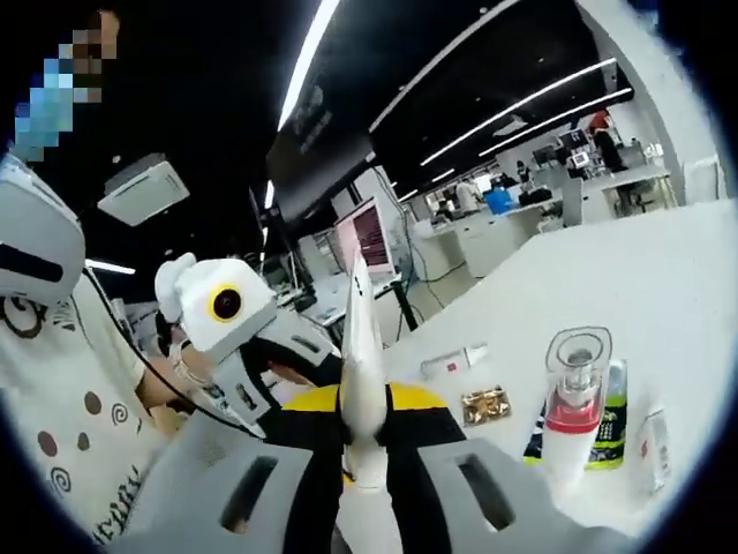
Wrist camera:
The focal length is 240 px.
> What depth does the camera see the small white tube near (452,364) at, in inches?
14.6 inches
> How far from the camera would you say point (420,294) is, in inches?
137.0 inches
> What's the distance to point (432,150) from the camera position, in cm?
479.0 centimetres
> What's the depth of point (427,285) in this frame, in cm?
377.2 centimetres
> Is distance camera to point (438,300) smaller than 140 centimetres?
No
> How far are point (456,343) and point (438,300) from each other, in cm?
256.5 centimetres
